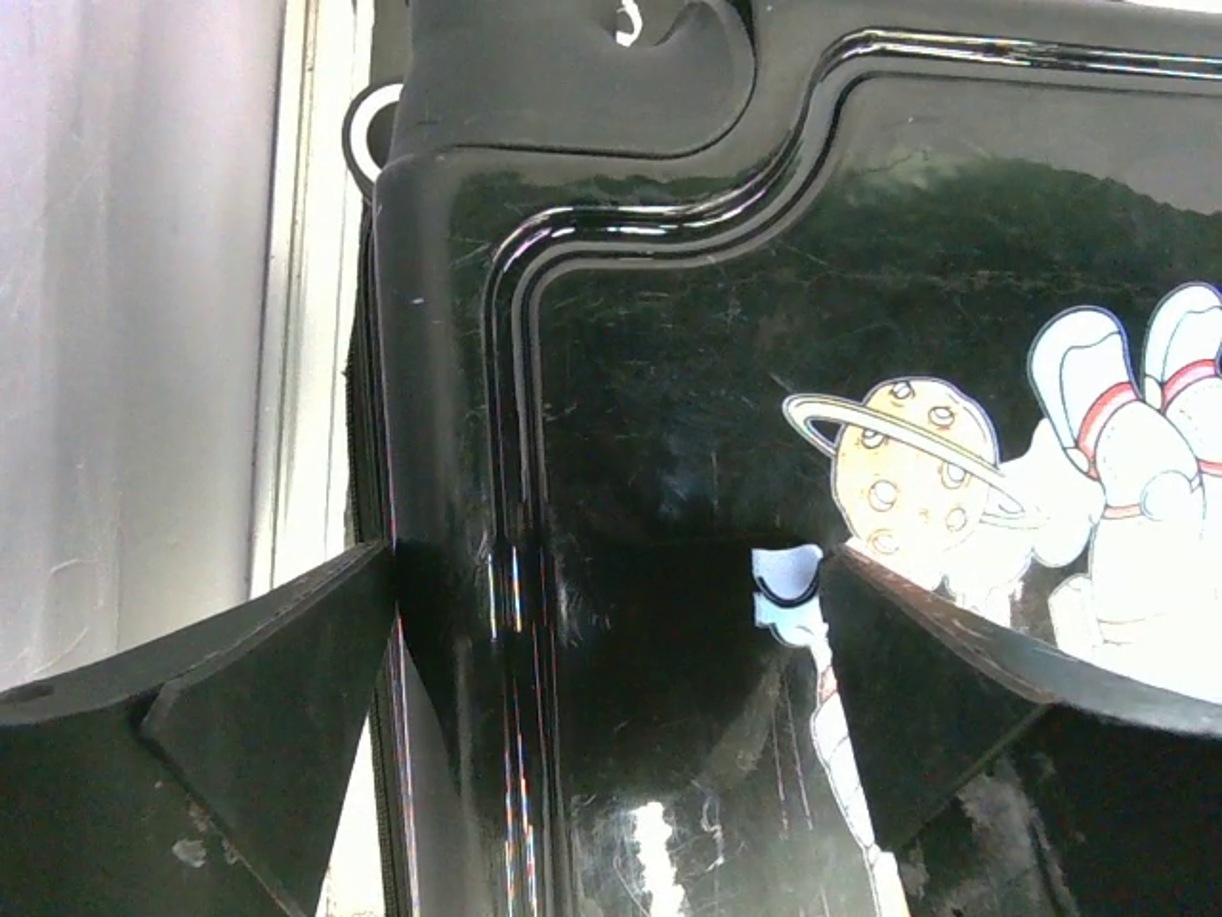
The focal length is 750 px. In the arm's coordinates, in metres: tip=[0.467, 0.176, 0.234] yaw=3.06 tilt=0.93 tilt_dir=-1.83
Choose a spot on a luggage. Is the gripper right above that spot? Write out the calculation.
Luggage: pixel (669, 383)
Where the gripper would land: (604, 561)
Gap right in the image ≈ 0.010 m
Gap up in the image ≈ 0.035 m
Image right, in the arm's axes = (cos(yaw), sin(yaw)) = (cos(3.06), sin(3.06)) = (-0.997, 0.082)
Image up, in the arm's axes = (-sin(yaw), cos(yaw)) = (-0.082, -0.997)
Move = gap right × image right + gap up × image up = 0.010 × (-0.997, 0.082) + 0.035 × (-0.082, -0.997) = (-0.013, -0.034) m
New position = tip + move = (0.467, 0.176) + (-0.013, -0.034) = (0.454, 0.142) m
Length of the move = √((-0.013)² + (-0.034)²) = 0.036 m
Lined up (within 0.02 m)? 0.036 ≥ 0.02, so no
